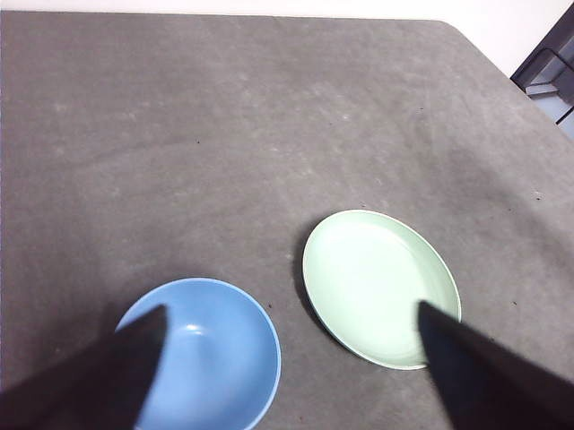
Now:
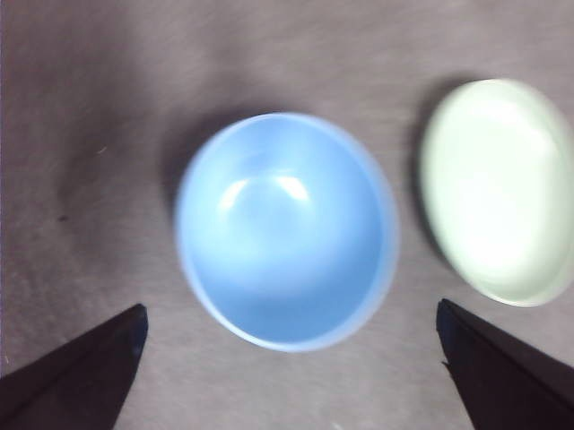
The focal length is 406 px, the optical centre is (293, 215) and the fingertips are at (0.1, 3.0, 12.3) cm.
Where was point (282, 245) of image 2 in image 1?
[204, 378]
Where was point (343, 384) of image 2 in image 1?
out of view
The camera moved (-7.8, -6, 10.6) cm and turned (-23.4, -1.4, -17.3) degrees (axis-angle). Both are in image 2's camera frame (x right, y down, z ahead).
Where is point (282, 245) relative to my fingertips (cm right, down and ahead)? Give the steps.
Same point in image 1: (204, 378)
Lens distortion: small
Without the rotation = (204, 378) rotated by (23.4, 1.4, 17.3) degrees = (202, 177)
Shift in x = 202 - 282 = -80 px
Pixels from centre = 202 - 293 = -91 px
Depth = (focal length * move right - pixels from centre * move ahead) / shift = (406 * (-7.8) - (-91) * 10.6) / (-80) = (-3166.8 - (-964.6)) / (-80) = -2202.2 / (-80) = 27.5 cm
Right of the camera = (x - centre x) * depth / focal length = (282 - 293) * 27.5 / 406 = -0.7 cm
Down from the camera = (y - centre y) * depth / focal length = (245 - 215) * 27.5 / 406 = 2.0 cm
Offset = (right, down, depth) - fingertips = (-0.7, 2.0, 27.5) - (0.1, 3.0, 12.3) = (-0.8, -1.0, 15.2) cm
Is that point where the fingertips would close? no
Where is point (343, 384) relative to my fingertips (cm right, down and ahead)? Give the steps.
Same point in image 1: out of view, so can't triangulate
Depth by eye ~ 30.0 cm
Right of the camera = (x - centre x) * depth / focal length = (343 - 293) * 30.0 / 406 = 3.7 cm
Down from the camera = (y - centre y) * depth / focal length = (384 - 215) * 30.0 / 406 = 12.5 cm
Offset = (right, down, depth) - fingertips = (3.7, 12.5, 30.0) - (0.1, 3.0, 12.3) = (3.6, 9.5, 17.7) cm
Is that point where the fingertips would close? no
